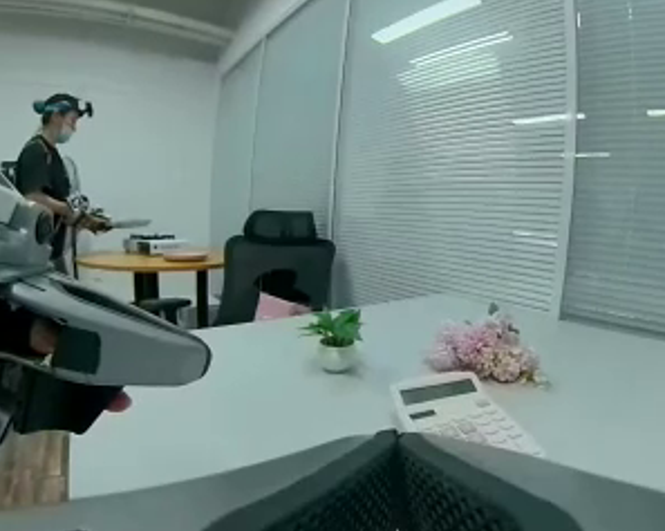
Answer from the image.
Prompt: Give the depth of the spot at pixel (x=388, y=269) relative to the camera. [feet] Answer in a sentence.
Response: The distance between the camera and the spot at pixel (x=388, y=269) comes out to 4.6 feet.

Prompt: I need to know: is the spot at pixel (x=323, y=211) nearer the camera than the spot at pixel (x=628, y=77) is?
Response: No.

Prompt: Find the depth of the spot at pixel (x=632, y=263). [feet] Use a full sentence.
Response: From the lens, the spot at pixel (x=632, y=263) is about 2.2 feet away.

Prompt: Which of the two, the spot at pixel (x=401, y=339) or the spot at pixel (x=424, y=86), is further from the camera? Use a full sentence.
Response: Between the spot at pixel (x=424, y=86) and the spot at pixel (x=401, y=339), the one that lies farther from the camera is the spot at pixel (x=424, y=86).

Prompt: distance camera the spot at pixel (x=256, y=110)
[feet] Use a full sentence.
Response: The camera depth at the spot at pixel (x=256, y=110) is 8.4 feet.

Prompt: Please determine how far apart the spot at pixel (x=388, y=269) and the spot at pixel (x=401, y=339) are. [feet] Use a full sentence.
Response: Measured in 3D, the distance from the spot at pixel (x=388, y=269) to the spot at pixel (x=401, y=339) is 2.5 feet.

